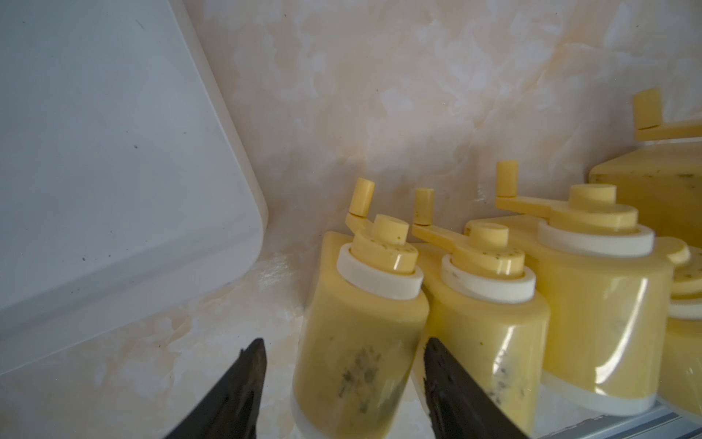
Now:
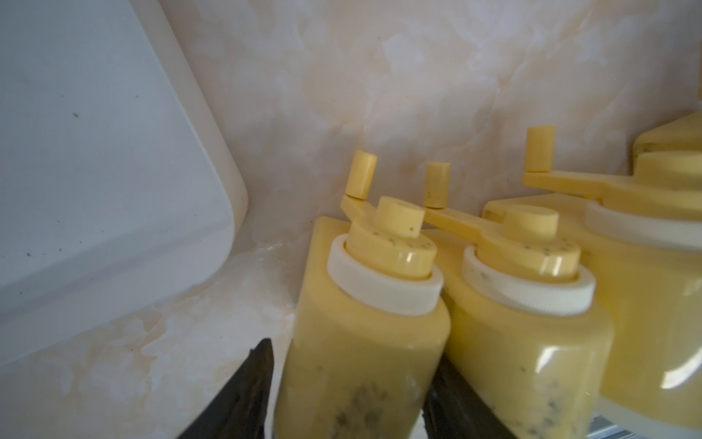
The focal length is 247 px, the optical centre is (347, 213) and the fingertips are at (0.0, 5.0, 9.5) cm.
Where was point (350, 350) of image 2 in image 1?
[354, 323]
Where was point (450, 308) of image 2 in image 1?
[430, 300]
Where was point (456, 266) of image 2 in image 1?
[436, 271]
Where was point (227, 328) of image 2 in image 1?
[244, 328]
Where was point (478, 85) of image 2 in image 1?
[457, 126]
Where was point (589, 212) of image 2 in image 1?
[539, 228]
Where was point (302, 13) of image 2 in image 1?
[318, 70]
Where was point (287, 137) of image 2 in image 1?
[302, 165]
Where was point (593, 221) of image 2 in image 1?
[542, 235]
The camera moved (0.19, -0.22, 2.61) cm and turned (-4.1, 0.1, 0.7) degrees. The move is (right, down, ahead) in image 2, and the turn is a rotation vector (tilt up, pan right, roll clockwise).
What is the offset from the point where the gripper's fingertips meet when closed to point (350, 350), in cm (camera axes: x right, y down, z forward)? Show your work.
Match in image 1: (354, 323)
Lens distortion: small
Without the rotation = (354, 323) rotated by (4.1, -0.1, -0.7) degrees = (355, 302)
Disparity in y = 302 - 350 = -48 px
Pixels from centre = 302 - 213 = 89 px
Depth = (focal length × move down - pixels from centre × move ahead) / disparity = (247 × (-0.22) - 89 × 2.61) / (-48) = (-54.34 - 232.29) / (-48) = -286.63 / (-48) = 6.0 cm
Right of the camera ≈ 0.1 cm
Down from the camera ≈ 3.1 cm
Offset = (right, down, depth) - fingertips = (0.1, 3.1, 6.0) - (0.0, 5.0, 9.5) = (0.1, -1.9, -3.5) cm
Between the fingers? no
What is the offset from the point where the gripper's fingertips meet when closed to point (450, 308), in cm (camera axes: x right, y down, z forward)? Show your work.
Match in image 1: (430, 300)
Lens distortion: small
Without the rotation = (430, 300) rotated by (4.1, -0.1, -0.7) degrees = (429, 280)
Disparity in y = 280 - 308 = -28 px
Pixels from centre = 280 - 213 = 67 px
Depth = (focal length × move down - pixels from centre × move ahead) / disparity = (247 × (-0.22) - 67 × 2.61) / (-28) = (-54.34 - 174.87) / (-28) = -229.21 / (-28) = 8.2 cm
Right of the camera ≈ 3.4 cm
Down from the camera ≈ 2.9 cm
Offset = (right, down, depth) - fingertips = (3.4, 2.9, 8.2) - (0.0, 5.0, 9.5) = (3.4, -2.1, -1.3) cm
Between the fingers? no
